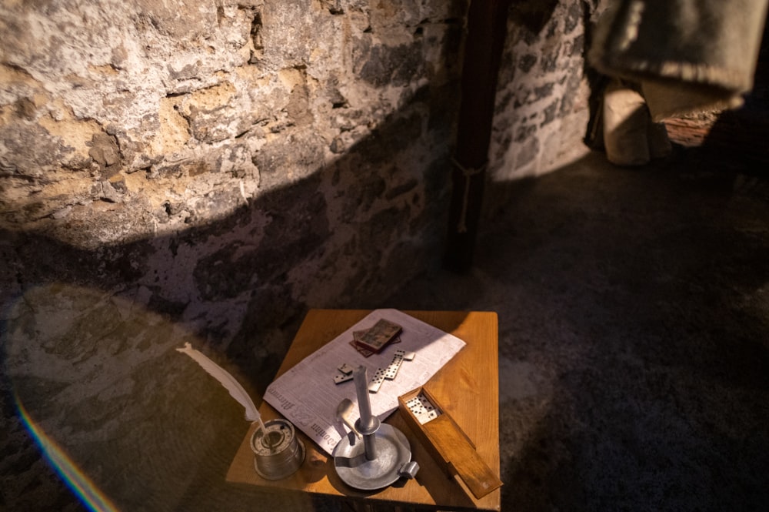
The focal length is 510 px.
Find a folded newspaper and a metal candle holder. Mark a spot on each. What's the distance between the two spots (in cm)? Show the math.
Folded newspaper: pixel (323, 365), depth: about 90.4 cm
Metal candle holder: pixel (373, 450), depth: about 73.7 cm
Gap across the image: about 12.6 cm
Depth gap = 90.4 - 73.7 = 16.7 cm
Straight-line distance = sqrt(gap across the image^2 + depth gap^2) = sqrt(12.6^2 + 16.7^2) = 20.9 cm
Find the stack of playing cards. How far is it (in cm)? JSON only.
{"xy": [376, 337], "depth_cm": 93.5}
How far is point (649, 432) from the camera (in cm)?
121.1
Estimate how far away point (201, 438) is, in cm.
108.8
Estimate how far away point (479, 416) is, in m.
0.80
